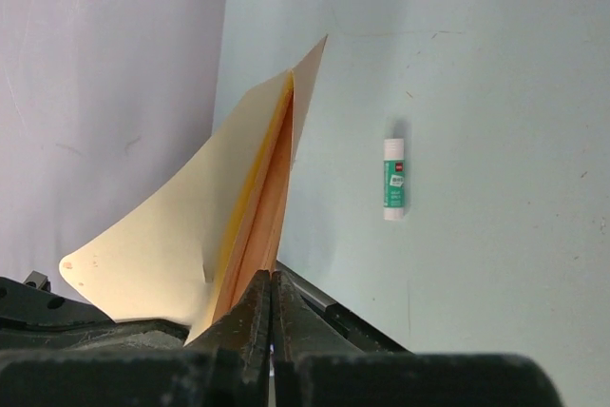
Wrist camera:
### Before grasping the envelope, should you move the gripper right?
no

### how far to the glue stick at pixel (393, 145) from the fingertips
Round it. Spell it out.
thirty centimetres

